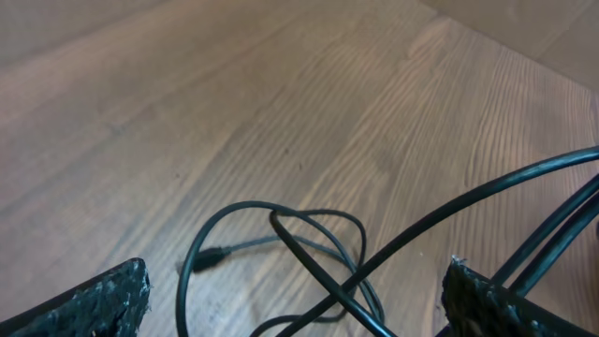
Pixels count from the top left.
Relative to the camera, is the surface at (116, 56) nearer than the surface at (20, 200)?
No
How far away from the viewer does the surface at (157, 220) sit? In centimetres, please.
29.4 centimeters
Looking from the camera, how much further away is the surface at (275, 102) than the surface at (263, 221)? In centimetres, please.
10.4 centimeters
